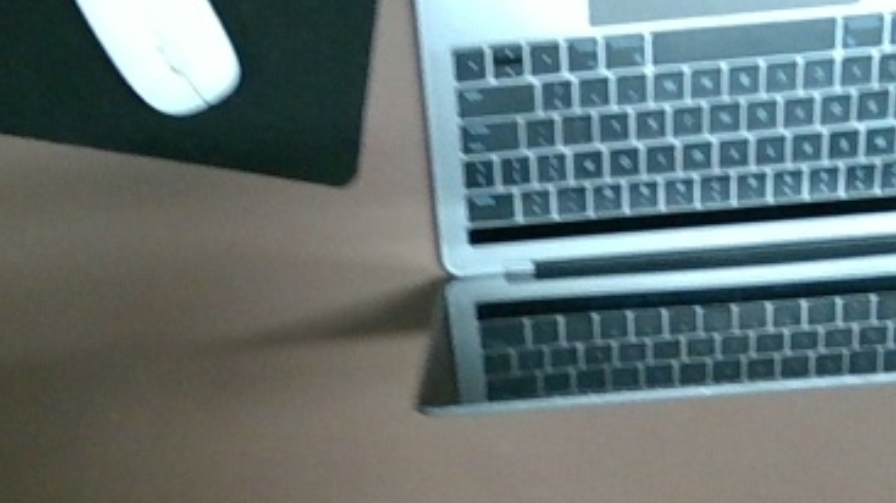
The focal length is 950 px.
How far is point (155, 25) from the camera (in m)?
0.45
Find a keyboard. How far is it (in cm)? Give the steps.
Pixel: (797, 118)
Edge pixels: (726, 27), (741, 217)
Apparent size = √((741 − 726)² + (217 − 27)²) = 191 px
True size ≈ 9.7 cm
Distance = focal length × true size ÷ apparent size = 950 × 9.7 ÷ 191 = 48.2 cm
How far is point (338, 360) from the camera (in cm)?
53.6
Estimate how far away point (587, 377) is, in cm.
35.6
